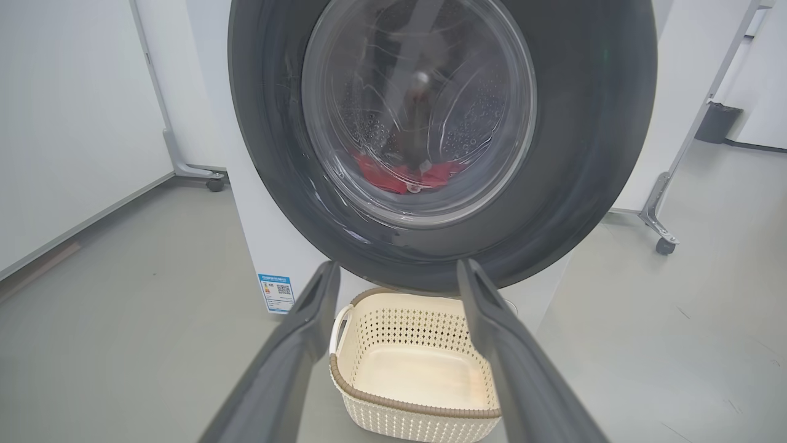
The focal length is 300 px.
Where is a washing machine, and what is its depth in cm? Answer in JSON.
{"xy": [433, 120], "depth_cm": 47.1}
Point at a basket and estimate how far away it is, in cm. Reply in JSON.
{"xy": [411, 373], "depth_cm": 57.7}
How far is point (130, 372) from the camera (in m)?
0.535
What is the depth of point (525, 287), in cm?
54.9
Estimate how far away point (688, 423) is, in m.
0.510
